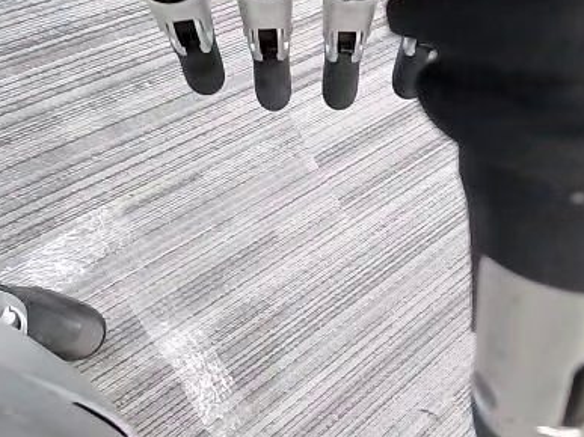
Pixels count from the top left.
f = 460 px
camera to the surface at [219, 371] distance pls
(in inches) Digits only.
23
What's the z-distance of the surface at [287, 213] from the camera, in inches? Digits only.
25
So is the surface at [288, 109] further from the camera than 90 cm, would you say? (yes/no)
No.
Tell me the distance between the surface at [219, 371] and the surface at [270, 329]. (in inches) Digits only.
3
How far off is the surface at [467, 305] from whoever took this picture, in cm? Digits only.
71
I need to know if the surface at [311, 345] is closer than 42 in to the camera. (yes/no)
Yes.
